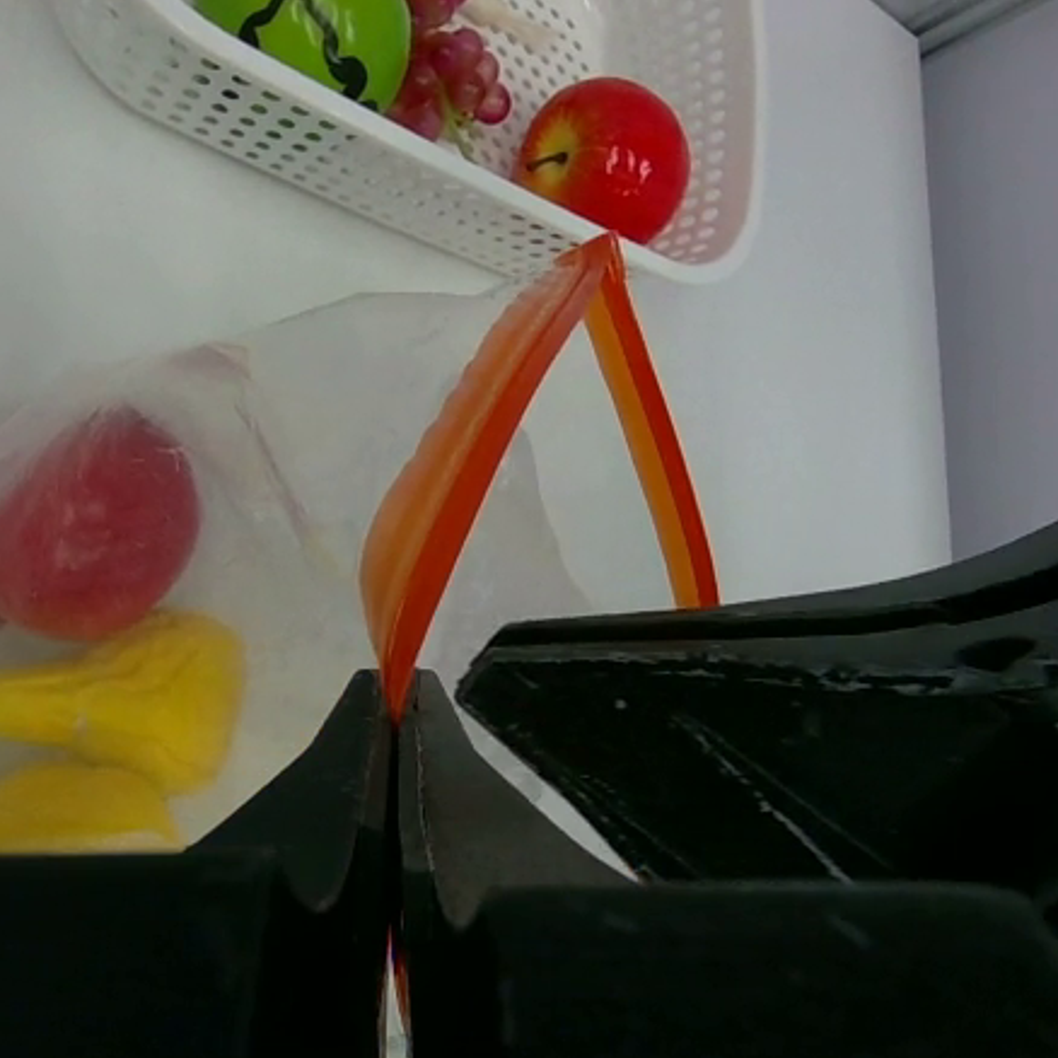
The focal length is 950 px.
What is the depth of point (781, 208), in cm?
63.2
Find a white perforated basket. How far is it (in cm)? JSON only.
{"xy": [692, 47], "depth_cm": 50.2}
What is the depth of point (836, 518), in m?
0.630
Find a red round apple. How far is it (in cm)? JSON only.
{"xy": [605, 150], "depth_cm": 42.9}
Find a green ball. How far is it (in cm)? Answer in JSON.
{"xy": [346, 39], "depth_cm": 33.4}
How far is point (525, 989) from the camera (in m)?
0.032
